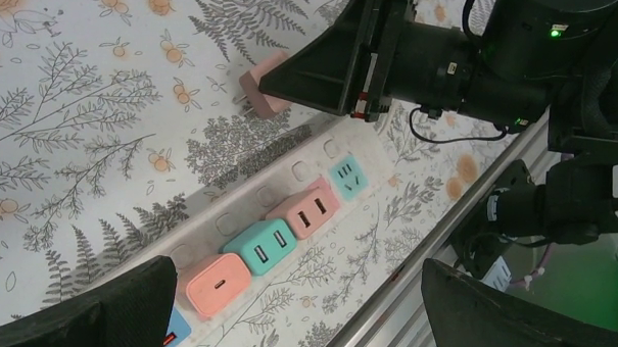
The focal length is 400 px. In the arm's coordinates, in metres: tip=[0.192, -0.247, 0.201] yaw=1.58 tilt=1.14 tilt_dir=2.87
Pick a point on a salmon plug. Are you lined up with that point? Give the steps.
Salmon plug: at (216, 281)
Where the gripper would land if lowered vertically: (201, 276)
Offset right in the image ~ 0.010 m
Offset up in the image ~ -0.002 m
Image right, in the arm's axes = (cos(yaw), sin(yaw)) = (cos(1.58), sin(1.58)) = (-0.009, 1.000)
Image up, in the arm's axes = (-sin(yaw), cos(yaw)) = (-1.000, -0.009)
Move = offset right * image right + offset up * image up = 0.010 * (-0.009, 1.000) + (-0.002) * (-1.000, -0.009) = (0.002, 0.010) m
Goal = tip + move = (0.192, -0.247) + (0.002, 0.010) = (0.194, -0.237) m
Distance to move = sqrt(0.002**2 + 0.010**2) = 0.010 m
Lined up (within 0.02 m)? 0.010 < 0.02, so yes
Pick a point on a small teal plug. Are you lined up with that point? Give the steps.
Small teal plug: at (346, 174)
Where the gripper would land if lowered vertically: (201, 276)
Offset right in the image ~ 0.146 m
Offset up in the image ~ 0.100 m
Image right, in the arm's axes = (cos(yaw), sin(yaw)) = (cos(1.58), sin(1.58)) = (-0.009, 1.000)
Image up, in the arm's axes = (-sin(yaw), cos(yaw)) = (-1.000, -0.009)
Move = offset right * image right + offset up * image up = 0.146 * (-0.009, 1.000) + 0.100 * (-1.000, -0.009) = (-0.101, 0.145) m
Goal = tip + move = (0.192, -0.247) + (-0.101, 0.145) = (0.091, -0.102) m
Distance to move = sqrt((-0.101)**2 + 0.145**2) = 0.177 m
Lined up (within 0.02 m)? 0.177 >= 0.02, so no
